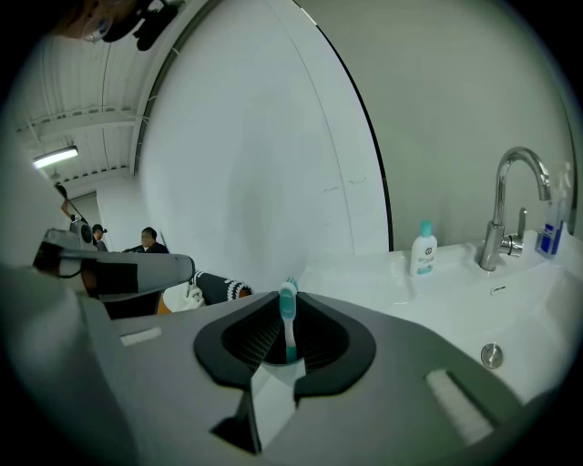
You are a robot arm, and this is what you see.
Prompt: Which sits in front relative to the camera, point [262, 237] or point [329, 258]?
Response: Point [329, 258]

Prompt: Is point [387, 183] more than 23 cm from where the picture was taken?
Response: Yes

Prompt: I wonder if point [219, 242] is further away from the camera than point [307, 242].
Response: Yes

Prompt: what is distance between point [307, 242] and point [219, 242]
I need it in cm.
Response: 50.5 cm

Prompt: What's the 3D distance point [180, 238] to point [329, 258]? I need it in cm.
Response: 125.4 cm

